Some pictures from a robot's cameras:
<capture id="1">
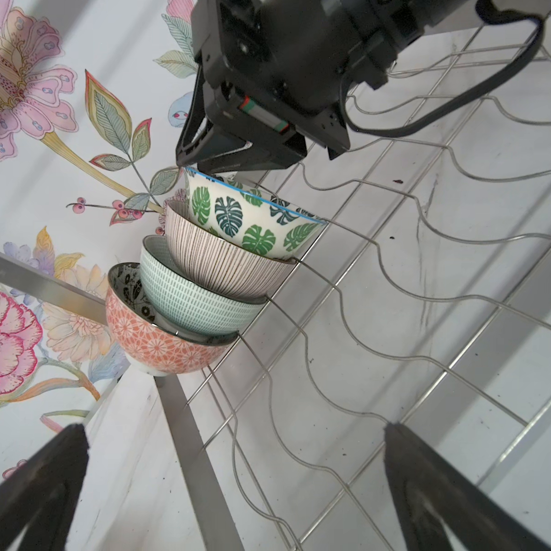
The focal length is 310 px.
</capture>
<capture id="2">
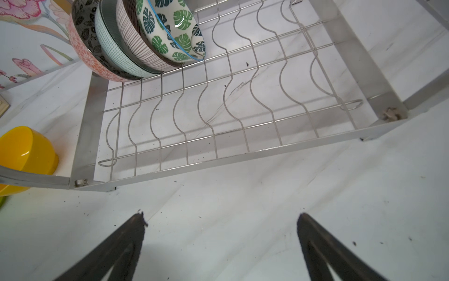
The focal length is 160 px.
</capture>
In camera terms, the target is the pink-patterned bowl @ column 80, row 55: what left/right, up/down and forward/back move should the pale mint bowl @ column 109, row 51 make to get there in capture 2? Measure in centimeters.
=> left: 4.3, down: 0.4, forward: 0.4
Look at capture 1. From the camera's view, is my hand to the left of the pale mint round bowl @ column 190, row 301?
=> no
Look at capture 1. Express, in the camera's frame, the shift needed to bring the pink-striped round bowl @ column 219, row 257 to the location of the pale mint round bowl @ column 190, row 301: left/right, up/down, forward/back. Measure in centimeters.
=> left: 2.0, down: 2.8, forward: 0.3
